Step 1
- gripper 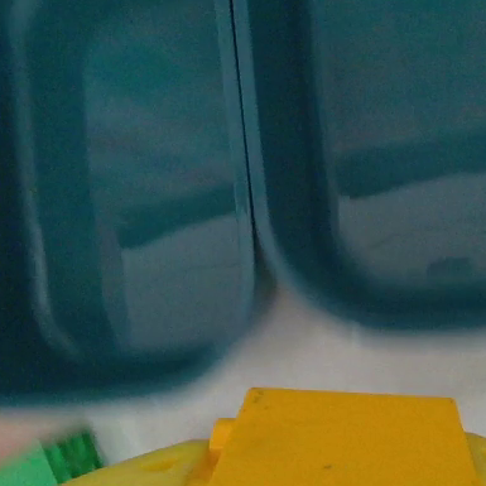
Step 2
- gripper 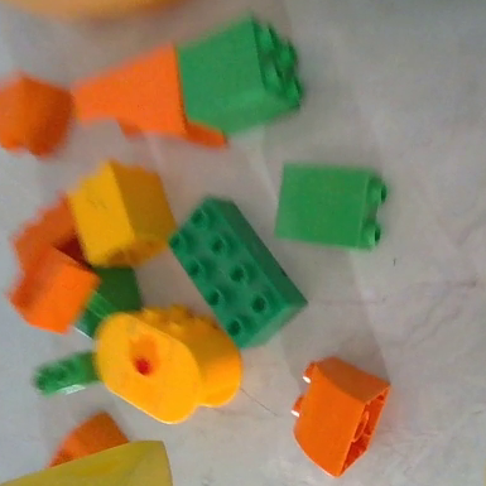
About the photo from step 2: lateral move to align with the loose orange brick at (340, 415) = right: 0.6 cm
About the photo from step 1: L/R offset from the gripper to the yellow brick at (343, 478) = right: 0.2 cm
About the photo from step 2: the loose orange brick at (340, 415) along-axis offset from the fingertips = 7.3 cm
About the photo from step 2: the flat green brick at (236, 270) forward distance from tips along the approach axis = 12.1 cm
